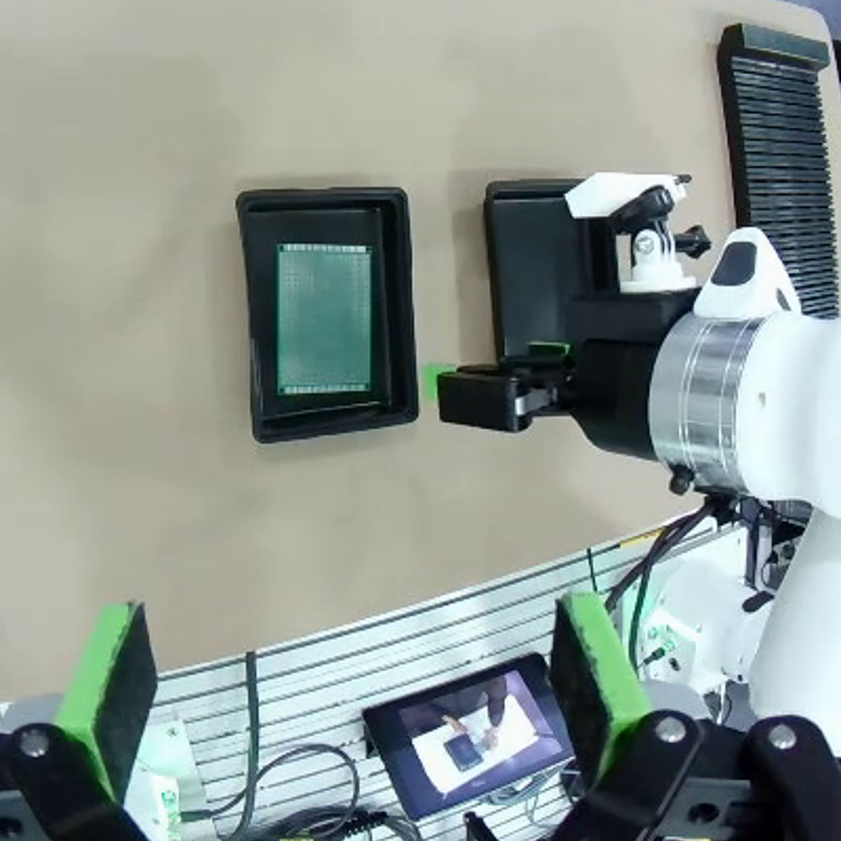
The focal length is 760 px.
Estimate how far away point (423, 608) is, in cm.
83.7
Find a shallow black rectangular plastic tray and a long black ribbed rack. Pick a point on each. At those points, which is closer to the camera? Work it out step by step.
Shallow black rectangular plastic tray: pixel (358, 215), depth ~ 60.7 cm
Long black ribbed rack: pixel (768, 68), depth ~ 73.3 cm
Comparison: 60.7 < 73.3
Closer to the camera: shallow black rectangular plastic tray
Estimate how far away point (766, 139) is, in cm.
74.2
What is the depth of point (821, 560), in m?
0.302
